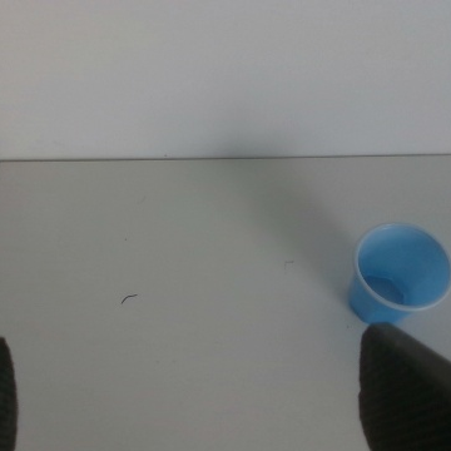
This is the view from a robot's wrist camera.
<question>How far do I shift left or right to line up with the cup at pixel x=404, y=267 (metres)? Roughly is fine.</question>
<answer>0.19m to the right.</answer>
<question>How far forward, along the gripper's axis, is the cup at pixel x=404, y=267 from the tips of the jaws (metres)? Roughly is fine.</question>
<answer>0.33m.</answer>
